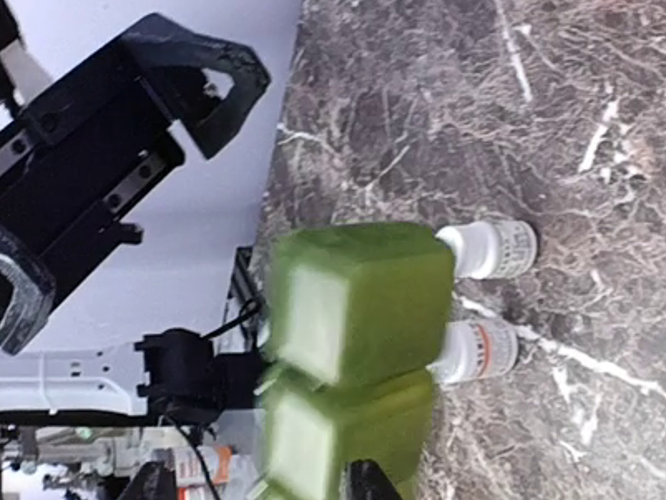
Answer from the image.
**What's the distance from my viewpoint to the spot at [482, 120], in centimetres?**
33.1

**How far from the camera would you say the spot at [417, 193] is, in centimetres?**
39.1

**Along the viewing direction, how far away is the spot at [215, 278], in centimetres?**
78.6

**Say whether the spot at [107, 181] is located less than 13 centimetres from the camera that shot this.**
no

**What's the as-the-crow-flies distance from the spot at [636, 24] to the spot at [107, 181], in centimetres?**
25.1

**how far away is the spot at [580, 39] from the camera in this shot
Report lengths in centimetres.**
25.8

